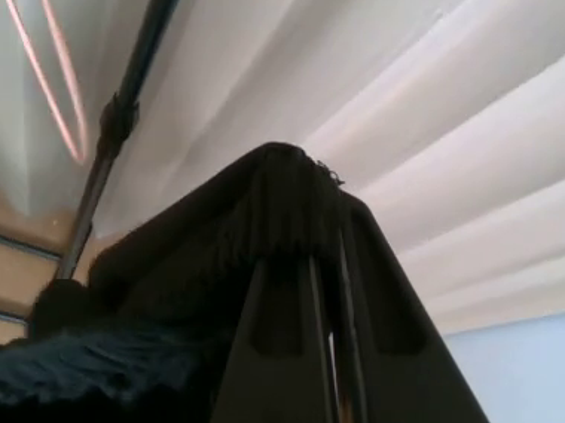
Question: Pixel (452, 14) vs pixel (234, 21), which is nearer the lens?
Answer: pixel (452, 14)

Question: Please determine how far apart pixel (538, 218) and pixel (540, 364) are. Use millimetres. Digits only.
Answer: 502

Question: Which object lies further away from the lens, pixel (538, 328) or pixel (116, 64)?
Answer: pixel (538, 328)

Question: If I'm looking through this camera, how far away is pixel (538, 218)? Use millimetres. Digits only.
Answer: 772

